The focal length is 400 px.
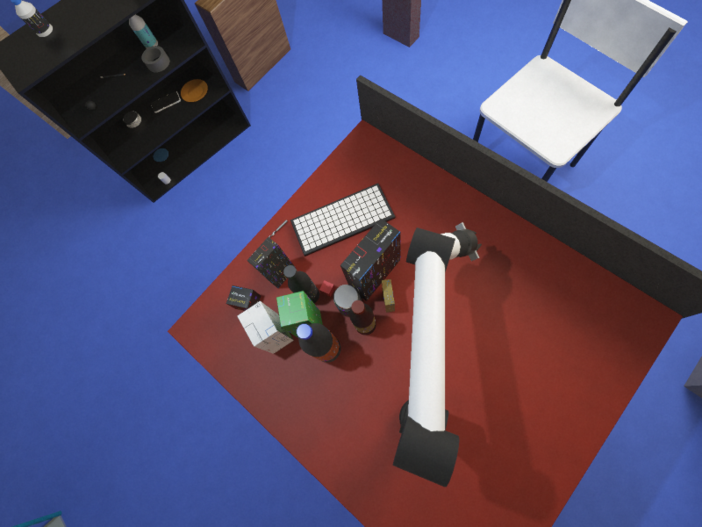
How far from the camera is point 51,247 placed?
2303mm

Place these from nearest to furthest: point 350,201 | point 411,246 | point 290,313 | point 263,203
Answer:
point 411,246 < point 290,313 < point 350,201 < point 263,203

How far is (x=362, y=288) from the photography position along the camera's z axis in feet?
3.37

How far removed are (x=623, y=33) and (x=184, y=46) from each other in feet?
6.01

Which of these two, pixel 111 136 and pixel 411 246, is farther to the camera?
pixel 111 136

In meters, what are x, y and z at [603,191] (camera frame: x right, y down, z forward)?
(1.287, -0.369, 2.045)

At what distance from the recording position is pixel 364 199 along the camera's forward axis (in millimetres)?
1243

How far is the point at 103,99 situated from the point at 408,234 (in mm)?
1582

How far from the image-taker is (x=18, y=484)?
189.6 centimetres

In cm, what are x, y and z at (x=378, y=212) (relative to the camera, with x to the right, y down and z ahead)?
(8.4, -15.4, 122.4)

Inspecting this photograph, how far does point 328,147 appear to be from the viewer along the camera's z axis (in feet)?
7.59

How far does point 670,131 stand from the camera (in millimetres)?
2110

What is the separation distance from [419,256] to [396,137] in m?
0.62

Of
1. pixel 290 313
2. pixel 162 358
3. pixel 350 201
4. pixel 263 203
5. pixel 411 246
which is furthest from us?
pixel 263 203

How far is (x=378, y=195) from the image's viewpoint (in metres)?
1.24

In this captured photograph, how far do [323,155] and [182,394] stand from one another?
145.9 centimetres

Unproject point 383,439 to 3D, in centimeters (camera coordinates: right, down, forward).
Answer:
(8.5, 45.4, 103.4)

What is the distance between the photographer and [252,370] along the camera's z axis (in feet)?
3.70

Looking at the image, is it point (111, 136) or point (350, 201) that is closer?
point (350, 201)

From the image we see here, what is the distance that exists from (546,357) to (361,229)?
0.62m

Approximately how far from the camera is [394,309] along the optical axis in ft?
3.66

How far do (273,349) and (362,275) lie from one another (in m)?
0.35
